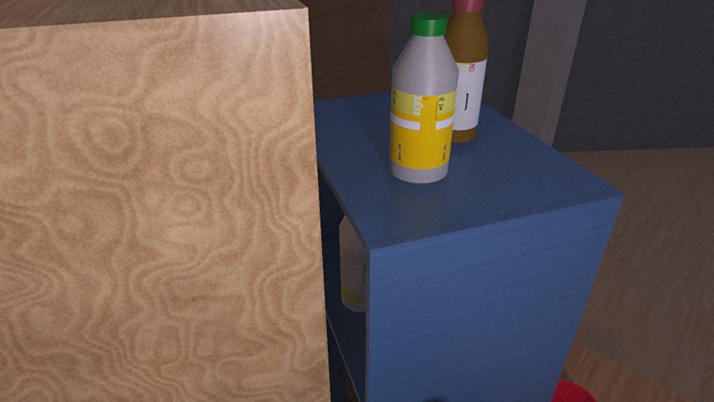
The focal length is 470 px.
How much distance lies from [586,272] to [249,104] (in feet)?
1.175

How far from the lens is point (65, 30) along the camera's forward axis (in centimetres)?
27.2

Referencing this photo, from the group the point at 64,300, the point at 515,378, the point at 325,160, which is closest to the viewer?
the point at 64,300

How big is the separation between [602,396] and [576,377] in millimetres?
44

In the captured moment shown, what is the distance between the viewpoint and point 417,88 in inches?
15.48

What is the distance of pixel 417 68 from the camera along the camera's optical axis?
0.388m

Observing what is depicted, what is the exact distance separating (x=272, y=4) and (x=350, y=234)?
0.931ft

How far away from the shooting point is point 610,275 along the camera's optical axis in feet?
7.649

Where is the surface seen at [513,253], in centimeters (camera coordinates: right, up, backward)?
(13.8, -4.6, -41.1)

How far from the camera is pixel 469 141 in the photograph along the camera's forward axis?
1.696ft

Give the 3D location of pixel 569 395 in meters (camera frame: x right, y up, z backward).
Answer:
(0.301, -0.275, -0.664)

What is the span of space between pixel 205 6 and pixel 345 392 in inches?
24.54

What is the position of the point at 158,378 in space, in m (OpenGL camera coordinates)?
(-0.183, -0.164, -0.432)

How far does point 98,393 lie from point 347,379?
392mm

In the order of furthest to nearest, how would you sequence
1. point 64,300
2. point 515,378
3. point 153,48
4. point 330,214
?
1. point 330,214
2. point 515,378
3. point 64,300
4. point 153,48

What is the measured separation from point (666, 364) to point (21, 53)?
228.3cm

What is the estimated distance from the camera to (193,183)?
345 mm

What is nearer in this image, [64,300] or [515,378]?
[64,300]

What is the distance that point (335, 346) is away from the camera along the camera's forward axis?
2.722 feet

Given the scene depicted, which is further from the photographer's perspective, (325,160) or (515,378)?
(515,378)

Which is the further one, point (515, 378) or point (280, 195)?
point (515, 378)

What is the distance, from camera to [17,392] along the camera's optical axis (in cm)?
39.0

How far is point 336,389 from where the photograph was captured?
29.77 inches
